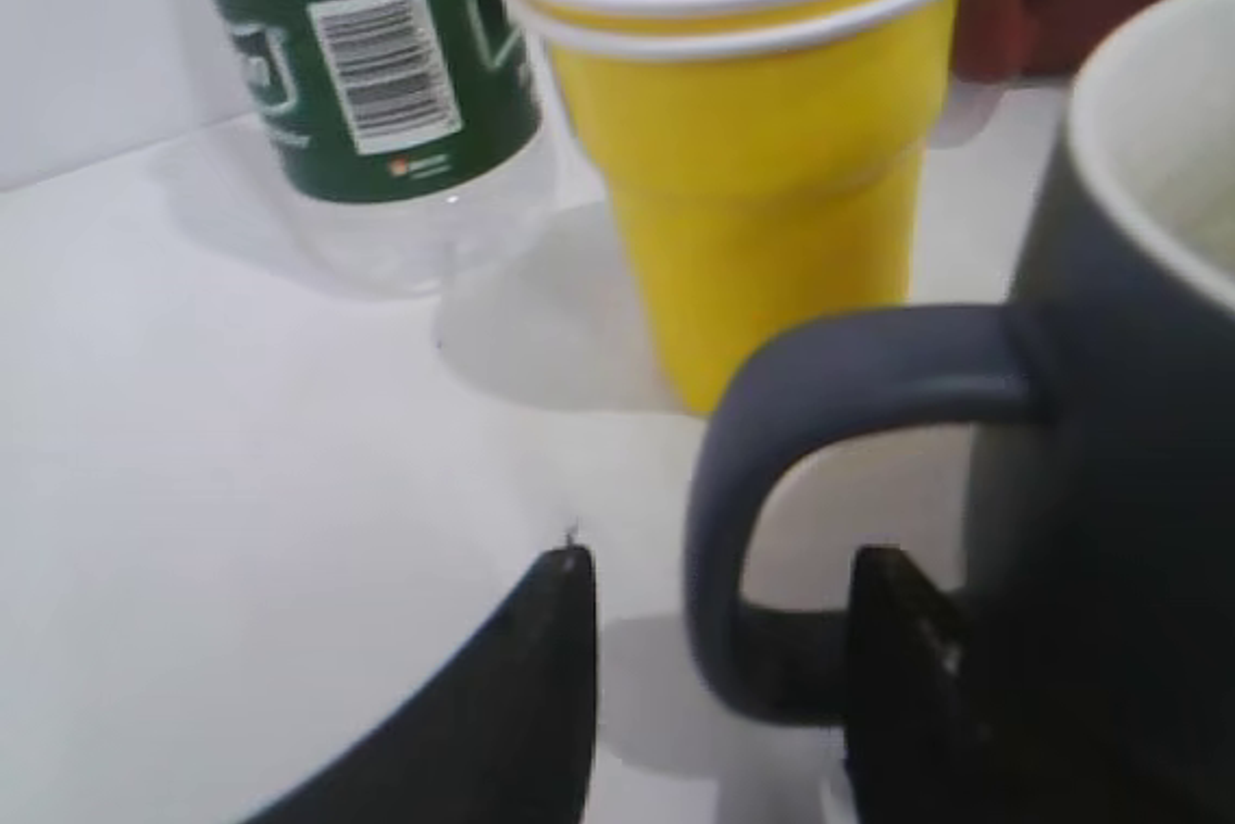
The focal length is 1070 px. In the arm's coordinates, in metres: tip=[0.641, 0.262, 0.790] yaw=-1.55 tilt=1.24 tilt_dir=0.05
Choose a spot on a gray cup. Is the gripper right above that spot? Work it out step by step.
Gray cup: at (1181, 509)
Where the gripper would land: (716, 656)
Offset right in the image ≈ 0.040 m
Offset up in the image ≈ -0.013 m (as if seen from straight overhead; perspective puts the point's pixel above the landing spot)
Image right, in the arm's axes = (cos(yaw), sin(yaw)) = (cos(-1.55), sin(-1.55)) = (0.021, -1.000)
Image up, in the arm's axes = (-sin(yaw), cos(yaw)) = (1.000, 0.021)
Move = offset right × image right + offset up × image up = 0.040 × (0.021, -1.000) + (-0.013) × (1.000, 0.021) = (-0.012, -0.040) m
Goal = tip + move = (0.641, 0.262) + (-0.012, -0.040) = (0.629, 0.222) m
Distance to move = √((-0.012)² + (-0.040)²) = 0.042 m
Lined up (within 0.02 m)? 0.042 ≥ 0.02, so no
